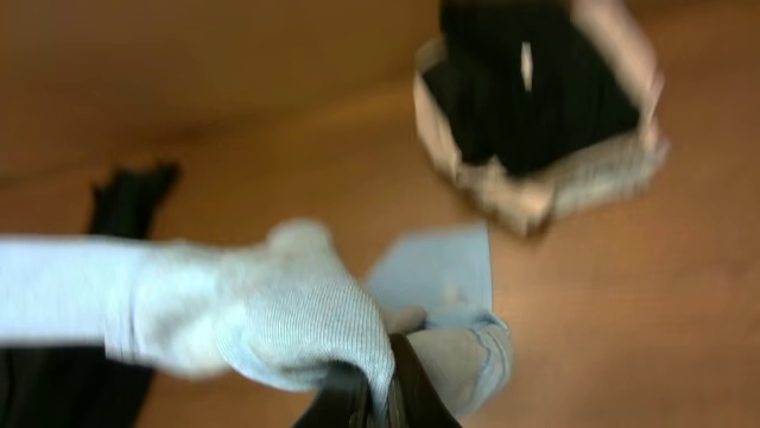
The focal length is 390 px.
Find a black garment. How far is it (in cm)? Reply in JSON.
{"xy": [524, 125], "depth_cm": 41.8}
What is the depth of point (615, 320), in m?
0.434
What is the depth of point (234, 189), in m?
0.677
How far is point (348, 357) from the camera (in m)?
0.079
